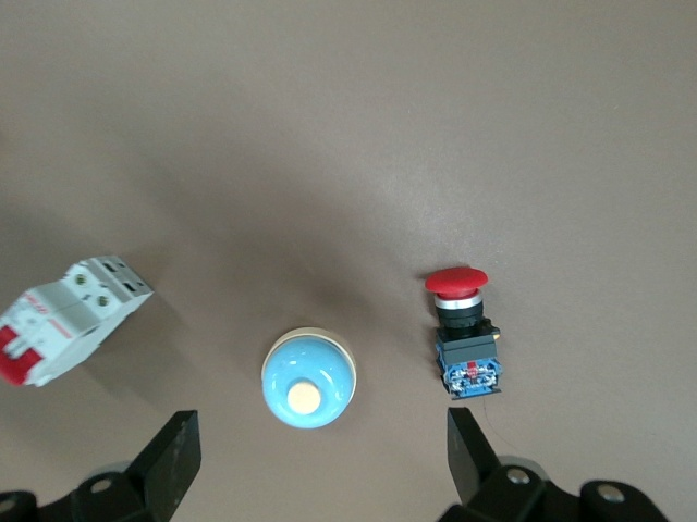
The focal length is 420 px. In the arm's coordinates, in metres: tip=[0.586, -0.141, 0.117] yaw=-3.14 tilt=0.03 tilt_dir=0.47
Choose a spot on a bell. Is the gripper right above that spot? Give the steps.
Bell: pixel (309, 378)
Where the gripper would land: (338, 326)
Offset right in the picture ~ -0.016 m
Offset up in the picture ~ -0.022 m
Picture right, in the arm's axes = (cos(yaw), sin(yaw)) = (cos(-3.14), sin(-3.14)) = (-1.000, -0.002)
Picture up, in the arm's axes = (-sin(yaw), cos(yaw)) = (0.002, -1.000)
Move = offset right * picture right + offset up * picture up = -0.016 * (-1.000, -0.002) + (-0.022) * (0.002, -1.000) = (0.016, 0.022) m
New position = tip + move = (0.586, -0.141) + (0.016, 0.022) = (0.602, -0.119) m
Length of the move = sqrt(0.016**2 + 0.022**2) = 0.027 m
Lined up (within 0.02 m)? 0.027 >= 0.02, so no
